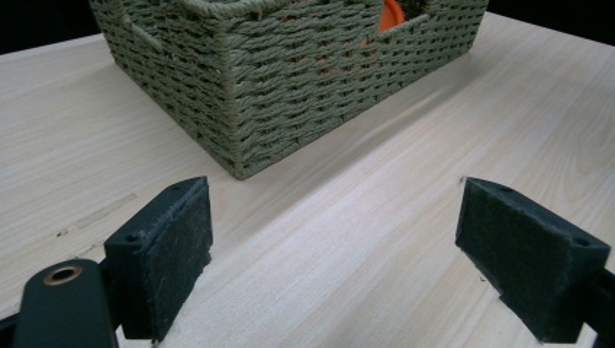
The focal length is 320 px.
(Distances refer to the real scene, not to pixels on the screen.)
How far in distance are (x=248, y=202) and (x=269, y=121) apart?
6.0 centimetres

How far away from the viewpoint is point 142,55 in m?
0.28

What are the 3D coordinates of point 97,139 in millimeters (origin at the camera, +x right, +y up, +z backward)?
(-179, 29, -267)

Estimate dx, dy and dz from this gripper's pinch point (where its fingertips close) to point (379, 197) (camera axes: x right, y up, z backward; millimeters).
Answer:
(44, -10, -121)

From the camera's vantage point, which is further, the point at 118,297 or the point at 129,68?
the point at 129,68

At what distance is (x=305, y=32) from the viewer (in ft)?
0.69

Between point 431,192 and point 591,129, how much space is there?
8.06 inches

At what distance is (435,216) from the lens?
0.734 feet

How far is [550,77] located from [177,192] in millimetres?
463

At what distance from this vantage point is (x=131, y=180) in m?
0.24

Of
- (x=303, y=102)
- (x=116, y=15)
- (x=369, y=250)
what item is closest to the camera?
(x=369, y=250)

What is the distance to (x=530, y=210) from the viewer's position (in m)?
0.07

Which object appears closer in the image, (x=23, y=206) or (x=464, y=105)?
(x=23, y=206)

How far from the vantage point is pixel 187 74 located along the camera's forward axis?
8.79 inches

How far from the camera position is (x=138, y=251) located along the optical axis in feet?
0.21

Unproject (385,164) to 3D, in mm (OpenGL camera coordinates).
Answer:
(64, 8, -260)

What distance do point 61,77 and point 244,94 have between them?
0.27 metres

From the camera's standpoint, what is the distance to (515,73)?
388 mm

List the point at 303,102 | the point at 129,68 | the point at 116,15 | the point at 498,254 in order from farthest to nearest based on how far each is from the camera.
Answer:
1. the point at 129,68
2. the point at 116,15
3. the point at 303,102
4. the point at 498,254

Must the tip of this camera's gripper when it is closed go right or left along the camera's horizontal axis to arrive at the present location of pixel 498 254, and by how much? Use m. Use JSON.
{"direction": "right", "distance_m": 0.040}

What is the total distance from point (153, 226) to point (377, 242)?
0.530ft

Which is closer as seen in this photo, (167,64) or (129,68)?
(167,64)

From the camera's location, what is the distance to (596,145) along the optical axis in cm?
29.1

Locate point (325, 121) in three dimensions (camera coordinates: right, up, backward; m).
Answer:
(0.016, 0.046, -0.274)

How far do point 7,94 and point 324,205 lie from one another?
1.094 ft

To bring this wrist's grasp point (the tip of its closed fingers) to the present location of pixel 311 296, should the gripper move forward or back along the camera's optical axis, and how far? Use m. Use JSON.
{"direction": "forward", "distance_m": 0.066}

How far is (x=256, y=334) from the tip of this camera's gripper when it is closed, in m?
0.10
